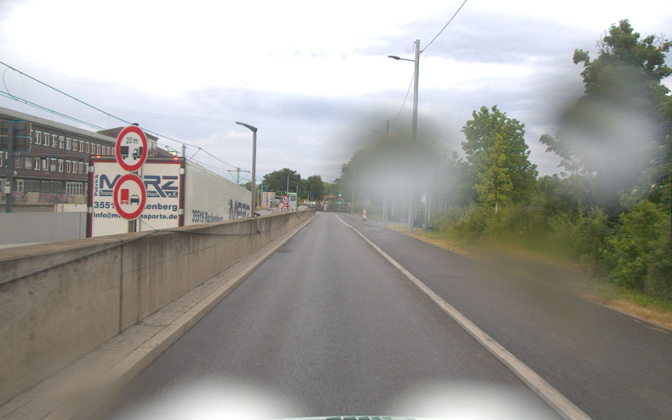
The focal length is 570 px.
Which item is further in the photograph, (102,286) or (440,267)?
(440,267)

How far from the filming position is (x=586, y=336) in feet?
21.6

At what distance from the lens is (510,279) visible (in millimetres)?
11901

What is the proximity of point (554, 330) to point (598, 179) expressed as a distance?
1239 cm

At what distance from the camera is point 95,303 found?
5.34 m

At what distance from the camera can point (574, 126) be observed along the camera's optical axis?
21674mm

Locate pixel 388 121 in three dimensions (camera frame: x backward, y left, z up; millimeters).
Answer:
(-65445, -5460, 9334)

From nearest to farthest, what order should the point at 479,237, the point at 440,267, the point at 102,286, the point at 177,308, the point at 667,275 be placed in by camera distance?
the point at 102,286 < the point at 177,308 < the point at 667,275 < the point at 440,267 < the point at 479,237

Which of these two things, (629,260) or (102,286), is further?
(629,260)

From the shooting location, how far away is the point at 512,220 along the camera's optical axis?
21.4 meters

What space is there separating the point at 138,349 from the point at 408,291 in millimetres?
5834

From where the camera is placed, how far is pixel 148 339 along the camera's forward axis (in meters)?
6.80

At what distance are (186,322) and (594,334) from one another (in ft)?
15.9

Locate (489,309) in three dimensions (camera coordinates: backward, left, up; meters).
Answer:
(-8.24, -2.15, -1.43)

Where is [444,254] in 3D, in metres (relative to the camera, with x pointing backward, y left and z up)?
(-18.16, -3.30, -1.46)

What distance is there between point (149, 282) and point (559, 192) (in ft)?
64.9

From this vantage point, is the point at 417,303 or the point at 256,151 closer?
the point at 417,303

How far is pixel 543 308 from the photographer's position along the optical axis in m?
8.43

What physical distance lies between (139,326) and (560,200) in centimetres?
1931

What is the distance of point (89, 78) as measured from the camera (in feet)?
23.7

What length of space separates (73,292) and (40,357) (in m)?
0.67

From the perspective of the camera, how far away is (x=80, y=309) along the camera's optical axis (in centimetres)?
501

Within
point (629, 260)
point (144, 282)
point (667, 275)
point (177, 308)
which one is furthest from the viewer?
point (629, 260)
